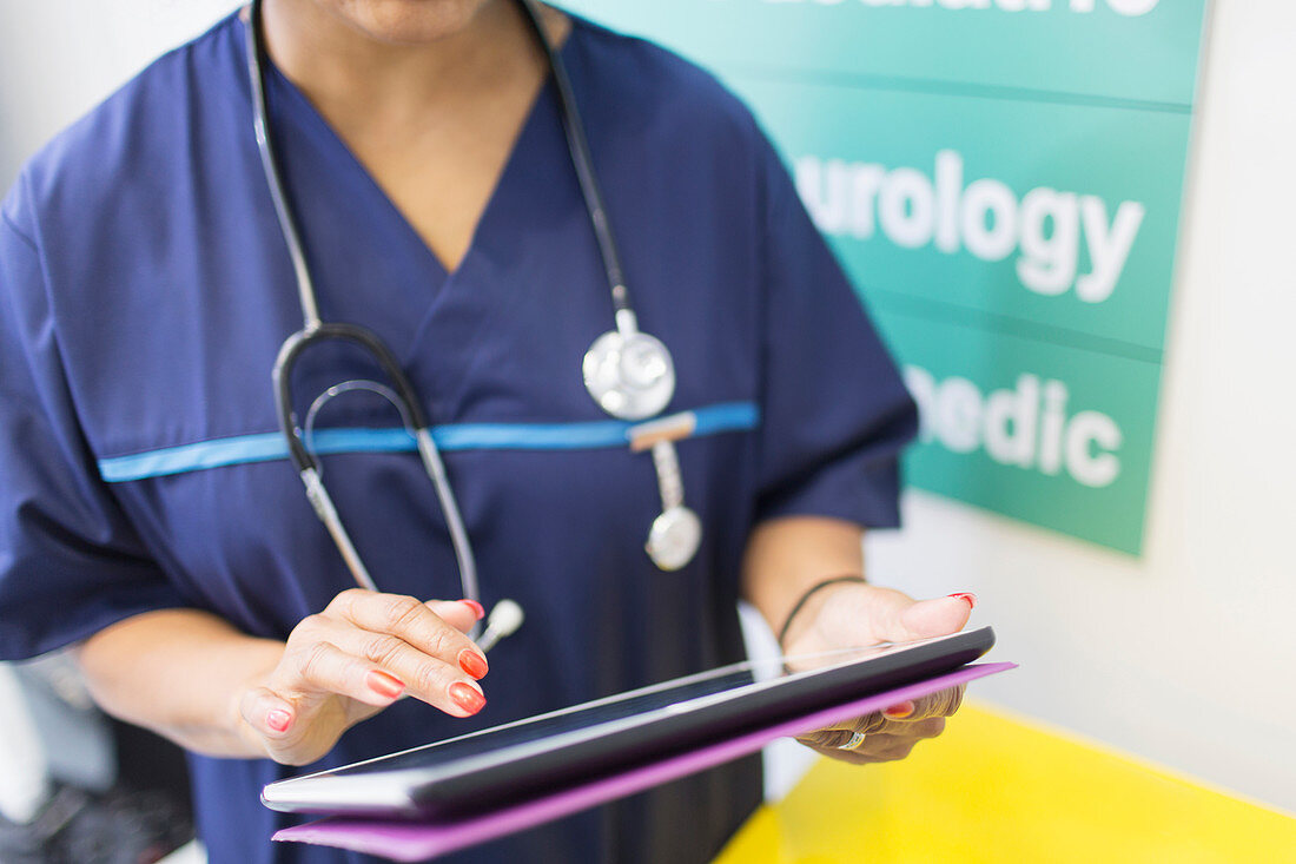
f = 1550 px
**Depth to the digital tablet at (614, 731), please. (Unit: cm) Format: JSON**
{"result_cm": 50.1}

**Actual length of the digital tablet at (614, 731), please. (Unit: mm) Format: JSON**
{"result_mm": 250}

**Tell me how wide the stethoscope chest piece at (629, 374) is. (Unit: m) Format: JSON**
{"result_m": 0.044}

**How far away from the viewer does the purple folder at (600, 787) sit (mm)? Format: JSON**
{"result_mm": 487}

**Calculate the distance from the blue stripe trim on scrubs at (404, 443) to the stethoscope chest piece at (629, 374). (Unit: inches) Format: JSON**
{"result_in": 4.2}

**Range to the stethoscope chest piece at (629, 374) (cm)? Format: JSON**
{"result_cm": 72.0}

